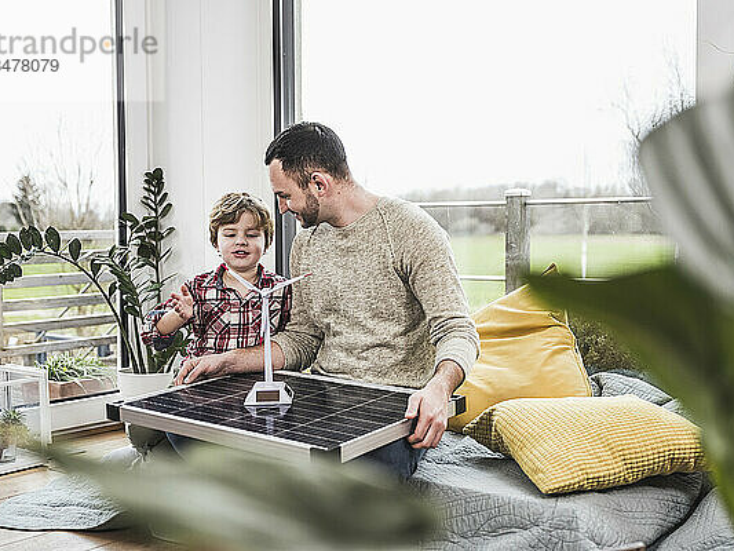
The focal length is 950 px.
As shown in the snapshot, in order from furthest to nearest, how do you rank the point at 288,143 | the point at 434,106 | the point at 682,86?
the point at 434,106 > the point at 682,86 > the point at 288,143

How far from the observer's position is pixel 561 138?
342cm

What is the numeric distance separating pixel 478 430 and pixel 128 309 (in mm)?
2058

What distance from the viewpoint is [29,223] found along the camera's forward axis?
399 centimetres

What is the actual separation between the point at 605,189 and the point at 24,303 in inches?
94.6

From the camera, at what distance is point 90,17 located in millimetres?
4157

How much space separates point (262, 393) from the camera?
2116mm

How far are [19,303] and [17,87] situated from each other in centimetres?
90

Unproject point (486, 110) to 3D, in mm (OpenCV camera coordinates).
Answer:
(458, -629, 3612)

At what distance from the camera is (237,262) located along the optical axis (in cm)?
302

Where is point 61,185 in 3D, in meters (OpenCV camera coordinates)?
(-1.32, -0.39, 4.08)

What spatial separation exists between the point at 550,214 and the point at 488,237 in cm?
29

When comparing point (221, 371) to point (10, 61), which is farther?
point (10, 61)

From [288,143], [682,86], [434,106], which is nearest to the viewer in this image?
[288,143]

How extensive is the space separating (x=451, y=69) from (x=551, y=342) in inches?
51.8

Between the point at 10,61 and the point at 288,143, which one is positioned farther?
the point at 10,61

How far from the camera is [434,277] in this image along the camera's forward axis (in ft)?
7.58

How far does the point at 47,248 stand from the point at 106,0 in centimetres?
114

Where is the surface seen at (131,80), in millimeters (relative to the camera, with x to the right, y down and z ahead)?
(-1054, -872, 4238)

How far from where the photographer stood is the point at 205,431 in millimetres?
1923

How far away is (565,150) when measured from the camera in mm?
3408

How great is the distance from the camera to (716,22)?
299 centimetres

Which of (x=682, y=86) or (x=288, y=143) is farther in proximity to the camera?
(x=682, y=86)
